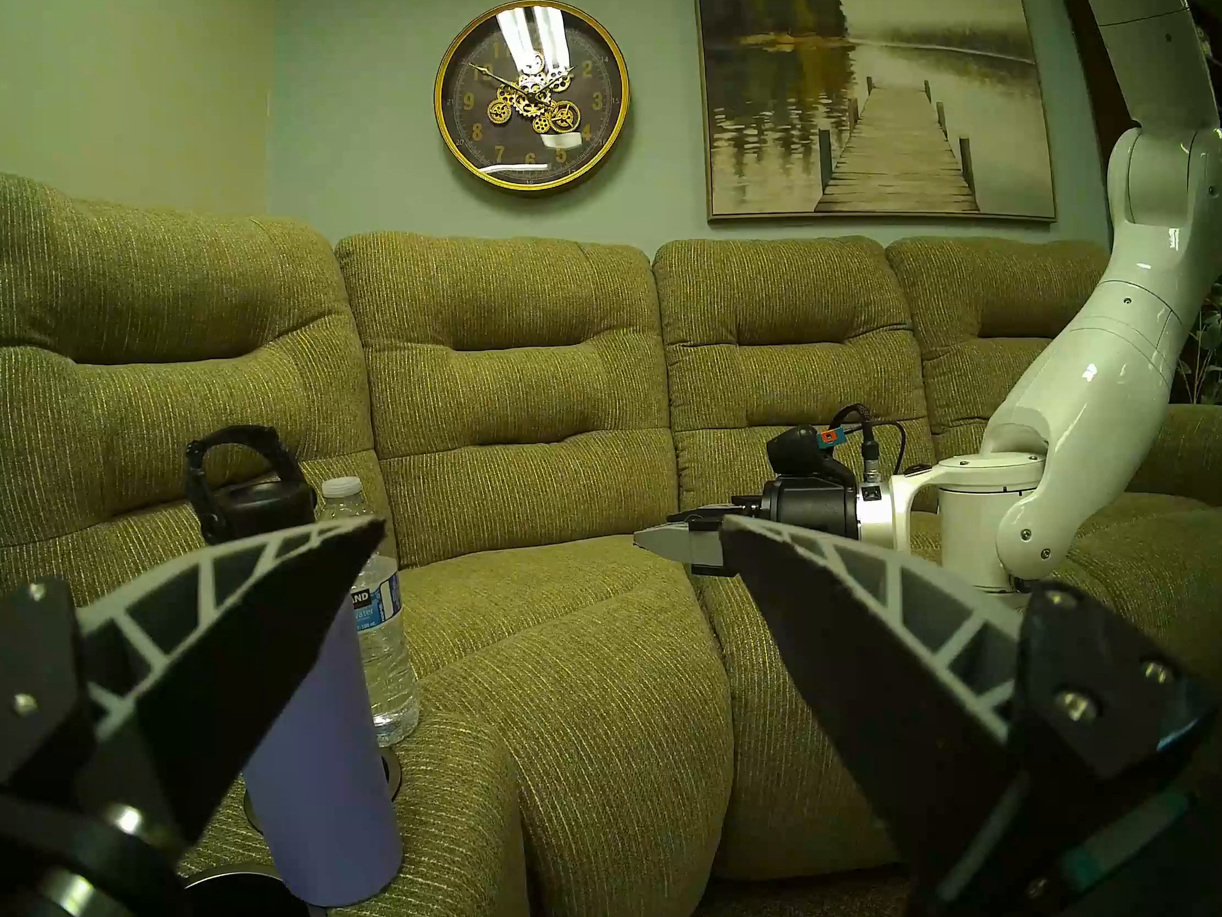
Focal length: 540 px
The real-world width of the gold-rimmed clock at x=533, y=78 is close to 59.4 cm.
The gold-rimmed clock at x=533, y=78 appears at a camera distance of 158.8 cm.
